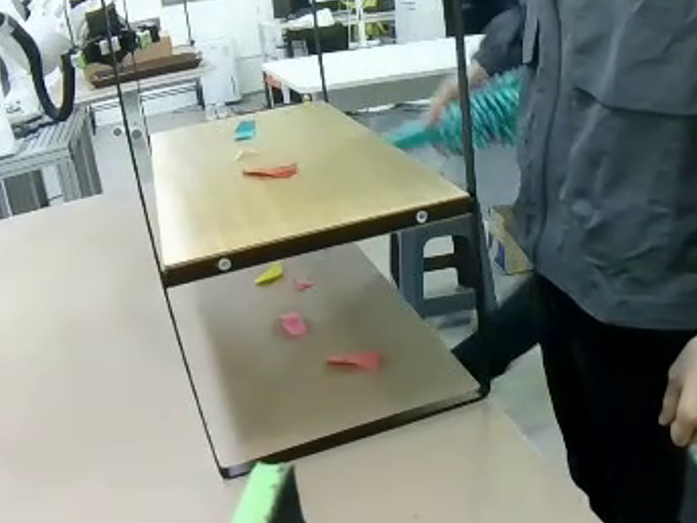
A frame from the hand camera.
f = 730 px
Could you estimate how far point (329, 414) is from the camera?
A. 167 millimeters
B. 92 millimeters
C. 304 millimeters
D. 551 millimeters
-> D
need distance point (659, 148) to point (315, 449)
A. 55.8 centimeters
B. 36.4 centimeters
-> B
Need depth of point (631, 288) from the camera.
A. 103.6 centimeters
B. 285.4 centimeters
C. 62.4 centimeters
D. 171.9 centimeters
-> C
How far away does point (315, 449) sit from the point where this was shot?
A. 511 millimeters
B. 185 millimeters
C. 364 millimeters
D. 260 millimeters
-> A
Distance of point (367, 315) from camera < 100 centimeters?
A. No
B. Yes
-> B
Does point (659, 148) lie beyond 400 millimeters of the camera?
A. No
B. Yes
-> B
